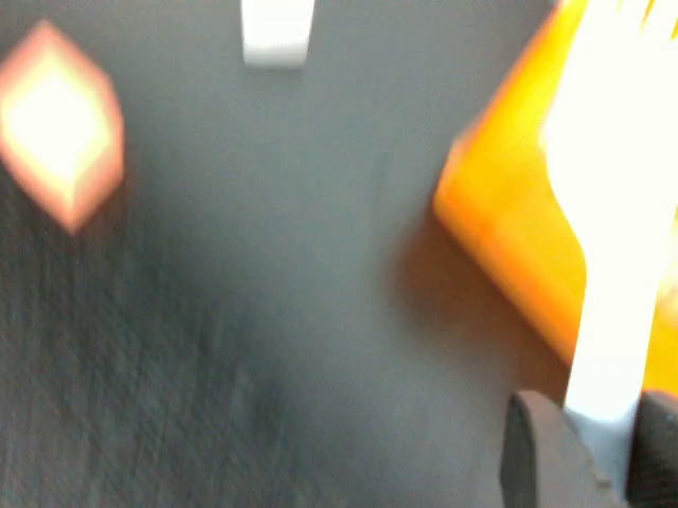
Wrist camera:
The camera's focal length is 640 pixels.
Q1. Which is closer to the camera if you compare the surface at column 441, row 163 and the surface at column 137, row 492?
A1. The surface at column 137, row 492.

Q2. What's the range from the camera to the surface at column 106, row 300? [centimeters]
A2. 29.6 centimeters.

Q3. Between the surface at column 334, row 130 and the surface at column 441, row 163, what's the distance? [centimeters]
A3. 5.8 centimeters.

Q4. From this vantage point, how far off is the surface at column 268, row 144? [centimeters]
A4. 32.0 centimeters.

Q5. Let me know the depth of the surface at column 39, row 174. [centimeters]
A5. 29.2 centimeters.

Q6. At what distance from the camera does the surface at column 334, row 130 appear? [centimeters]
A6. 32.7 centimeters.

